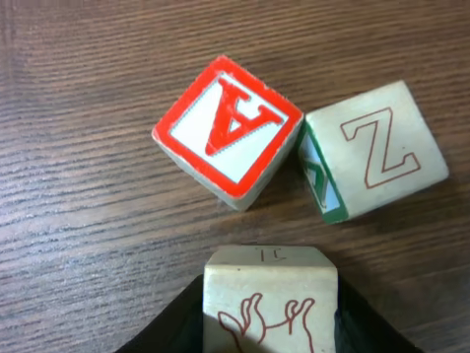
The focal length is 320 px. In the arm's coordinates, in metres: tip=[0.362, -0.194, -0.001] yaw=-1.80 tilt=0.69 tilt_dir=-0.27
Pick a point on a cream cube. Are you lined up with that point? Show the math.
Cream cube: pixel (271, 284)
Spot straight below the gripper: (271, 291)
Offset right in the picture ≈ -0.001 m
Offset up in the picture ≈ 0.004 m
Picture right, in the arm's axes = (cos(yaw), sin(yaw)) = (cos(-1.80), sin(-1.80)) = (-0.227, -0.974)
Picture up, in the arm's axes = (-sin(yaw), cos(yaw)) = (0.974, -0.227)
Move = offset right × picture right + offset up × picture up = -0.001 × (-0.227, -0.974) + 0.004 × (0.974, -0.227) = (0.004, 0.000) m
New position = tip + move = (0.362, -0.194) + (0.004, 0.000) = (0.366, -0.194) m
Length of the move = √(0.004² + 0.000²) = 0.004 m
Lined up (within 0.02 m)? 0.004 < 0.02, so yes
